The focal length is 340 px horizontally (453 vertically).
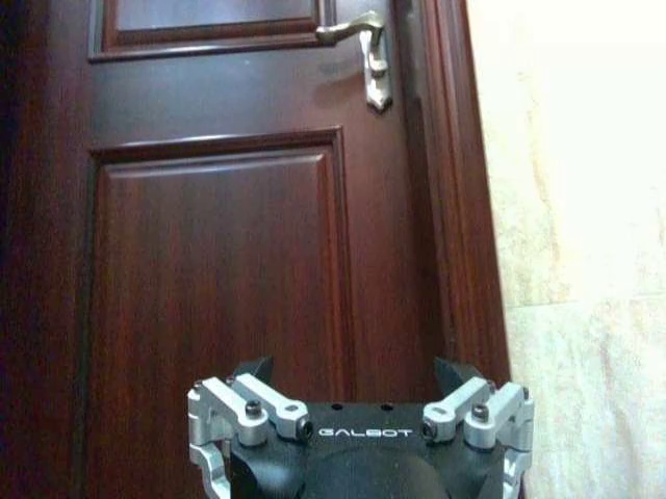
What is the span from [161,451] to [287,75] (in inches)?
20.02

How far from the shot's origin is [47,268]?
1.787 ft

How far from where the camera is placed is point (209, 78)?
59.9 centimetres

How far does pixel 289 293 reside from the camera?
0.552m

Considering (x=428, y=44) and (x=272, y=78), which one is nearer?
(x=428, y=44)

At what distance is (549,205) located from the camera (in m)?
0.469

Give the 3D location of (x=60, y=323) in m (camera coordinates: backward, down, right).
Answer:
(-0.534, 0.082, -0.437)

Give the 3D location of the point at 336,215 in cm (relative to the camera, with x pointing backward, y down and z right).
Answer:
(-56.8, -5.0, 0.1)

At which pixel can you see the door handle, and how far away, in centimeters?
[360, 25], 56.5 centimeters

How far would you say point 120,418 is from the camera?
0.522 meters

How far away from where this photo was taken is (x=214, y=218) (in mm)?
568

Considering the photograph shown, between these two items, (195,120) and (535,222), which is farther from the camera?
(195,120)

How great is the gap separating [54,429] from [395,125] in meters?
0.653

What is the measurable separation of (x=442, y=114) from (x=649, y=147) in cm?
29.9

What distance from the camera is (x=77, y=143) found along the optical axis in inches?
22.73

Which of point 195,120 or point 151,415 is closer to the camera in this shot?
point 151,415

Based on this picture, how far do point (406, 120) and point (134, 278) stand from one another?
495 mm

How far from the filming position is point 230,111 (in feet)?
1.936
